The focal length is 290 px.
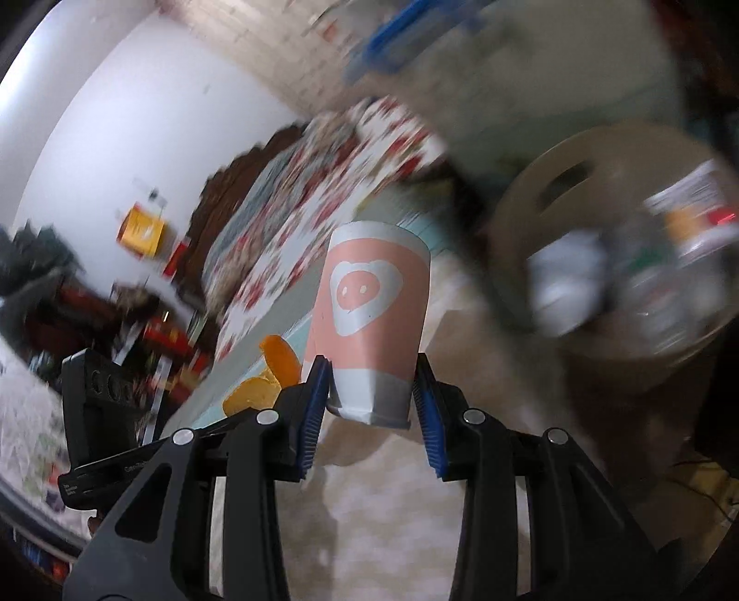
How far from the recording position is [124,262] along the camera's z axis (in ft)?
5.977

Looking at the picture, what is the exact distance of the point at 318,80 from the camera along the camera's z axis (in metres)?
1.414

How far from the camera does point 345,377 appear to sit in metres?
0.097

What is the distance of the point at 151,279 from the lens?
77.47 inches

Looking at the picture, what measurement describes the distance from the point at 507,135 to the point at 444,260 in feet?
0.747

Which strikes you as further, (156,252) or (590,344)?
(156,252)

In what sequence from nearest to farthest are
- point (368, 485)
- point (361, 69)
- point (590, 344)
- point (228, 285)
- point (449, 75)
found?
1. point (590, 344)
2. point (368, 485)
3. point (449, 75)
4. point (361, 69)
5. point (228, 285)

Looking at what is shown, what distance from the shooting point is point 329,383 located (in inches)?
3.89

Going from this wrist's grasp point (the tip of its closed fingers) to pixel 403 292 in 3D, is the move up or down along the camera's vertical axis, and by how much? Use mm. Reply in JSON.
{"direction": "up", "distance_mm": 39}

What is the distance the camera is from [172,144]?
68.02 inches

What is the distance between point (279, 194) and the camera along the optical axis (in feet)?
5.145

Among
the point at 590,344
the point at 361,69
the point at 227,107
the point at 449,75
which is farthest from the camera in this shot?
the point at 227,107

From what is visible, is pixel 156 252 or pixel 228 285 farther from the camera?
pixel 156 252

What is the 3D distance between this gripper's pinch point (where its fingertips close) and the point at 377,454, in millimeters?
66

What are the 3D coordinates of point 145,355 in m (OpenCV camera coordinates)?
(-1.804, 0.462, 1.762)

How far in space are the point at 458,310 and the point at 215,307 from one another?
1478 mm

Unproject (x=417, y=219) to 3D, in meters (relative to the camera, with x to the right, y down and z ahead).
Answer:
(0.053, -0.083, 0.292)

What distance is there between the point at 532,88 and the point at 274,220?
139.1 cm

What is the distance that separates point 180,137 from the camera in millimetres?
1734

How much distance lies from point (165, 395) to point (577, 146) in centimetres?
216.3

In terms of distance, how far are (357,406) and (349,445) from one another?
0.107 meters

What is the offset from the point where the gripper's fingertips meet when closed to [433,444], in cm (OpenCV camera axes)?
(1.8, 0.6, -5.6)

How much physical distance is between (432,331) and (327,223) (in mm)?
692

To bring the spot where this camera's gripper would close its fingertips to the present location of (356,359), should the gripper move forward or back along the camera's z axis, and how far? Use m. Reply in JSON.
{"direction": "back", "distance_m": 0.032}

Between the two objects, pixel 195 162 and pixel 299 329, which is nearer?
pixel 299 329

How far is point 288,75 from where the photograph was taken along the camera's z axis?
1535mm

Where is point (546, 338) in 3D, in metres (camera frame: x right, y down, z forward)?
(0.095, 0.021, 0.130)
